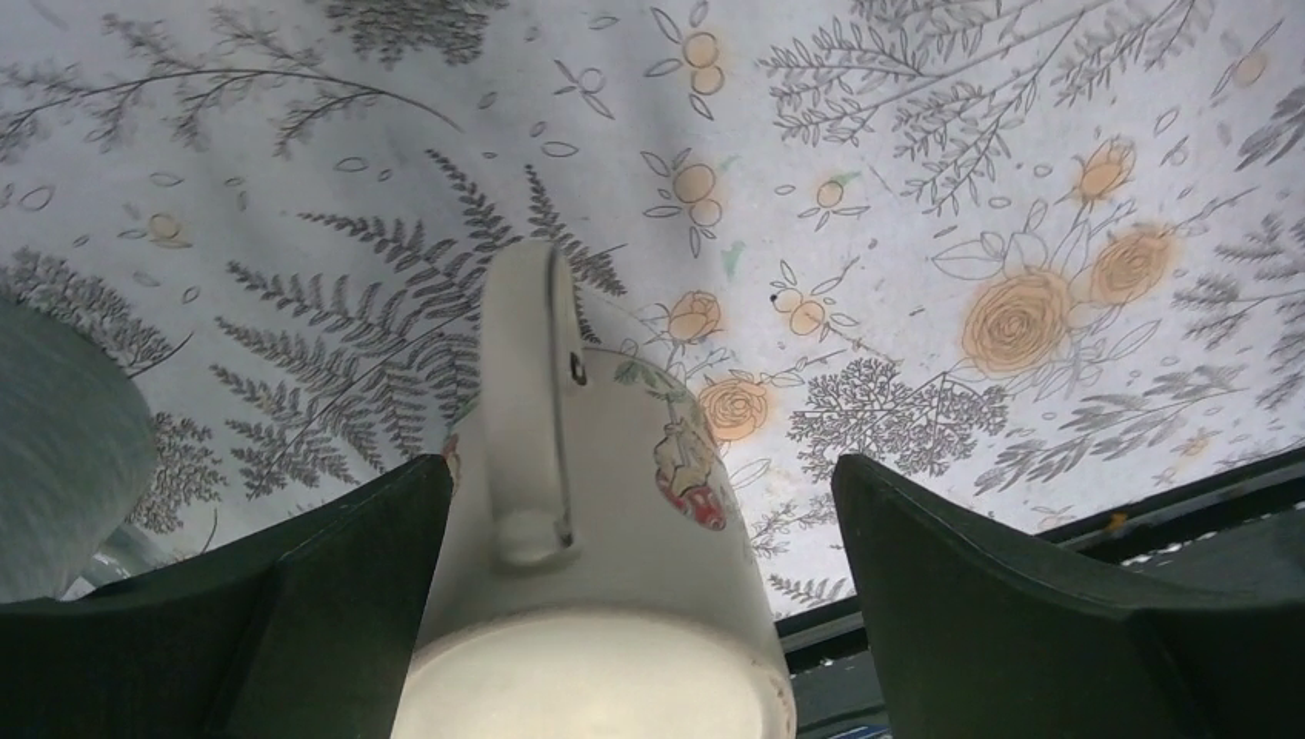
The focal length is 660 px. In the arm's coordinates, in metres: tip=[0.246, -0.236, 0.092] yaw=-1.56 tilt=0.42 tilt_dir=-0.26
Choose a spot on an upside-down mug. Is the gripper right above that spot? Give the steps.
Upside-down mug: pixel (616, 493)
Spot straight below the gripper: (620, 324)
Offset right in the picture ≈ -0.006 m
Offset up in the picture ≈ -0.009 m
Picture right, in the arm's axes = (cos(yaw), sin(yaw)) = (cos(-1.56), sin(-1.56)) = (0.011, -1.000)
Picture up, in the arm's axes = (-sin(yaw), cos(yaw)) = (1.000, 0.011)
Move = offset right × picture right + offset up × picture up = -0.006 × (0.011, -1.000) + (-0.009) × (1.000, 0.011) = (-0.009, 0.006) m
New position = tip + move = (0.246, -0.236) + (-0.009, 0.006) = (0.237, -0.230) m
Distance to move = √((-0.009)² + 0.006²) = 0.011 m
Lined up (within 0.02 m)? 0.011 < 0.02, so yes
